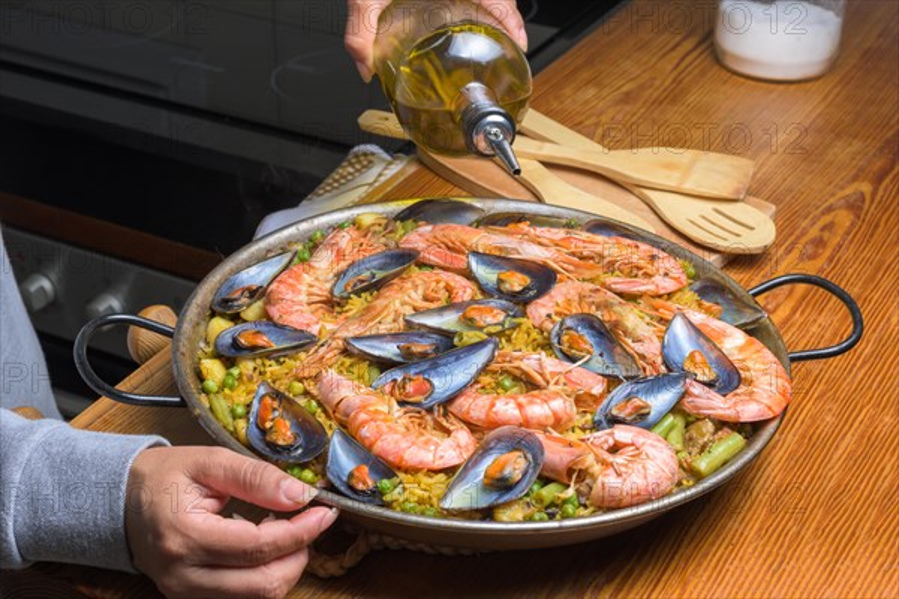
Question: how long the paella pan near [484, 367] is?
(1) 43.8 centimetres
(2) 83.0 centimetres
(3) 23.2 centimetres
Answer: 1

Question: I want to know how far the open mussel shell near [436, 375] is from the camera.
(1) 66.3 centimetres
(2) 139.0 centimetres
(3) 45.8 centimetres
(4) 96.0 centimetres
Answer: 4

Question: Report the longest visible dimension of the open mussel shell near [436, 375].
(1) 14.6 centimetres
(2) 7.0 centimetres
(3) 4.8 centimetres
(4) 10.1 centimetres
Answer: 2

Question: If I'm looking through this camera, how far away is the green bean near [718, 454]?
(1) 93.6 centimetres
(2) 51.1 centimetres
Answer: 1

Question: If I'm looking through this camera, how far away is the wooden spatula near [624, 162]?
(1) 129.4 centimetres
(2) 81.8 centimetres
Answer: 1

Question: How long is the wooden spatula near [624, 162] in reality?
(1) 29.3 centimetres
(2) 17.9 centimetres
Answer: 1

